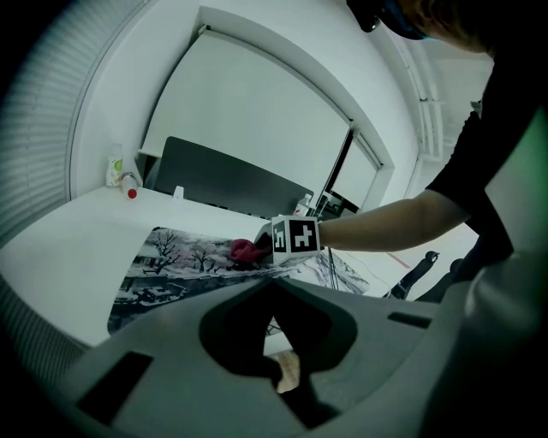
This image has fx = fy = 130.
Prompt: Does the camera see the point at column 259, row 194 at a greater distance than the point at column 364, row 178? Write 1 for yes and 0 for no.
Response: 0

Prompt: At what distance from the camera does the point at column 256, row 225 appear (inches)? Leave out the unit.
Response: 24

Prompt: So which is further, the point at column 352, row 252 or the point at column 151, row 203?
Response: point at column 352, row 252

